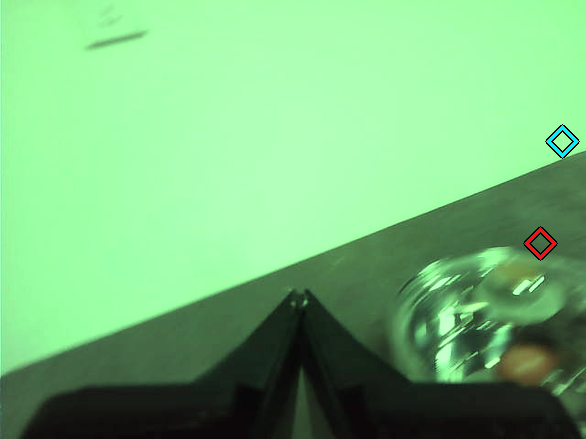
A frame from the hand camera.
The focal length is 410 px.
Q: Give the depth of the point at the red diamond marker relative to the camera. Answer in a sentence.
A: The camera sees the point at the red diamond marker at a depth of 73.0 cm.
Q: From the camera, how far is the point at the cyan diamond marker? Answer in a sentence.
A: The distance from the camera to the point at the cyan diamond marker is 104.8 cm.
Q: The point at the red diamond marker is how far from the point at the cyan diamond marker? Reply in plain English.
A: Straight-line distance, the point at the cyan diamond marker to the point at the red diamond marker: 46.4 cm.
